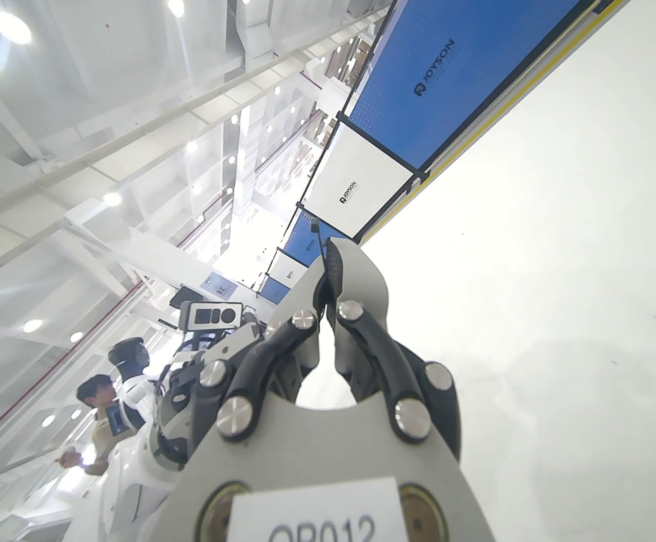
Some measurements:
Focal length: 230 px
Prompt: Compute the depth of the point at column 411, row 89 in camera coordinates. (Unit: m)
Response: Approx. 1.65 metres

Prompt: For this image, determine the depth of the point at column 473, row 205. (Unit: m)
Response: Approx. 0.30 metres

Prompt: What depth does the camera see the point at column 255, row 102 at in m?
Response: Approx. 4.44 metres

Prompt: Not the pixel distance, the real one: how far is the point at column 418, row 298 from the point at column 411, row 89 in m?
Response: Approx. 1.89 metres

